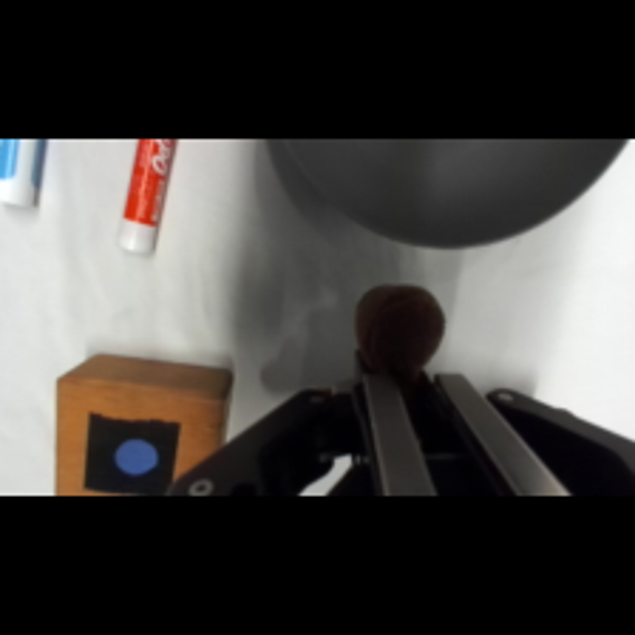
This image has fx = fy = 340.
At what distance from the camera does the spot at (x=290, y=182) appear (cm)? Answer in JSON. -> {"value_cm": 20.4}
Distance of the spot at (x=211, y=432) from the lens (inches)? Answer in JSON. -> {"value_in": 7.8}
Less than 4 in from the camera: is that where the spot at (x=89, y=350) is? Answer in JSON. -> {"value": false}
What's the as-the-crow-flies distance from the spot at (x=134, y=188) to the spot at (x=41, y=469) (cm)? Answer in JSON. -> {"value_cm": 20.1}
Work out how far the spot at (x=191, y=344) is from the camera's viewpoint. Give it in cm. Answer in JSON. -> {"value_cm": 22.2}
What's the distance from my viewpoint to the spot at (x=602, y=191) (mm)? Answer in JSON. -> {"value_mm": 222}
